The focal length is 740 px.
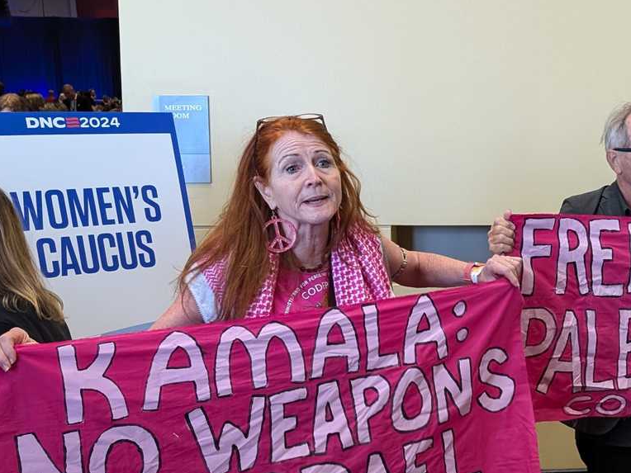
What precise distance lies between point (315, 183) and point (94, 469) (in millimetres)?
762

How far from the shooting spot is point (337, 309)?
5.45 ft

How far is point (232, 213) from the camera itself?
71.3 inches

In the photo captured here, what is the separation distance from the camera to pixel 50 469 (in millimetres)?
1536

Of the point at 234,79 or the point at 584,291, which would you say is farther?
the point at 234,79

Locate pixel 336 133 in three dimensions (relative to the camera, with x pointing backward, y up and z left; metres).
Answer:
(-2.92, 0.41, -0.08)

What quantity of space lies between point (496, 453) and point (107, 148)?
5.35ft

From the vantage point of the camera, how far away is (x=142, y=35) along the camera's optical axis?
2.89 m

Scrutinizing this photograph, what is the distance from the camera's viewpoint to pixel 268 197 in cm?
179

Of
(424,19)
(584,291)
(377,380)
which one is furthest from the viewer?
(424,19)

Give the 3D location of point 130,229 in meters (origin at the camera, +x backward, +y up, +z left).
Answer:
(-2.60, 0.03, 0.64)

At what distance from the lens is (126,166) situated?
8.56ft

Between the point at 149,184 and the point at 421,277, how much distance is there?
1.11 m

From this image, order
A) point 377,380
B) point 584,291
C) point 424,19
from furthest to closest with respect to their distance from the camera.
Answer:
1. point 424,19
2. point 584,291
3. point 377,380

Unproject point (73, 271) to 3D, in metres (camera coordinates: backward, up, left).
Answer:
(-2.49, -0.11, 0.80)

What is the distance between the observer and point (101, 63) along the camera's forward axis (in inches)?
570

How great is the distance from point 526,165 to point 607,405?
108cm

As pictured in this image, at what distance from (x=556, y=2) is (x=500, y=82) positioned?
1.22 feet

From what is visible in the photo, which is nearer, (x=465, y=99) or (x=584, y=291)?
(x=584, y=291)

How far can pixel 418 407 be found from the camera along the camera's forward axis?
169 cm

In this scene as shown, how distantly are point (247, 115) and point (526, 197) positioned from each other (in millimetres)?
1160

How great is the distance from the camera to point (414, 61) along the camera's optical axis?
285 centimetres

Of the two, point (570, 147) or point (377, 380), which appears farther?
point (570, 147)
